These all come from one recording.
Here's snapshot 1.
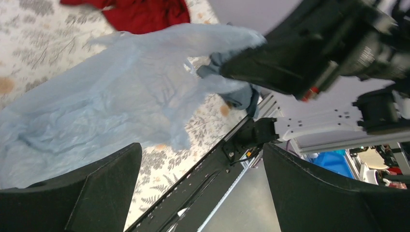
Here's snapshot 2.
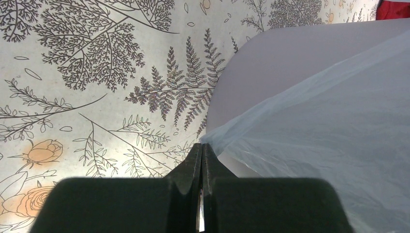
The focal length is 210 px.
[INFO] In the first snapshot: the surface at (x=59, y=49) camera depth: 42.7 centimeters.
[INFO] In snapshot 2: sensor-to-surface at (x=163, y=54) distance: 16.2 centimeters.
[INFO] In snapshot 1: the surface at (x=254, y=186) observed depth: 68.2 centimeters.
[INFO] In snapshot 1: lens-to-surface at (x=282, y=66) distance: 20.0 centimeters.
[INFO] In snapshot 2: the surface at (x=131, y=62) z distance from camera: 15.0 centimeters.
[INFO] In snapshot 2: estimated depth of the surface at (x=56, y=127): 13.6 centimeters.
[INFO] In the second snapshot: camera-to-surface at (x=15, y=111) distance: 12.2 centimeters.
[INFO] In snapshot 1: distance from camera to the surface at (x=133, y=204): 43.8 centimeters.
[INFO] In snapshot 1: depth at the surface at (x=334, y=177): 8.2 centimeters.
